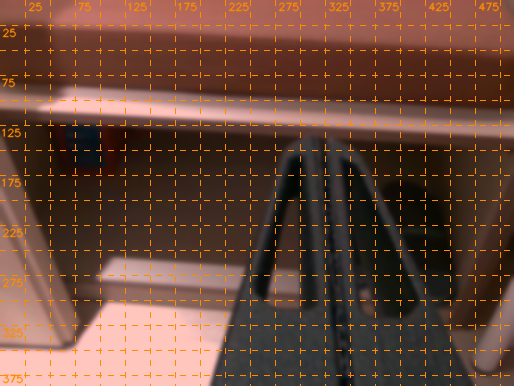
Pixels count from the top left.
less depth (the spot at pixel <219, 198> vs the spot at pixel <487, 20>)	the spot at pixel <487, 20>
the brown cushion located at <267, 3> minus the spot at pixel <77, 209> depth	-0.348 m
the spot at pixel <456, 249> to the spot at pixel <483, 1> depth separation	0.196 m
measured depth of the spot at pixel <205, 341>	0.890 m
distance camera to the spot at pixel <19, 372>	0.836 m
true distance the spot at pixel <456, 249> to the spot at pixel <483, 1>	0.401 m
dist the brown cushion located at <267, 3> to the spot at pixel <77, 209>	0.575 m
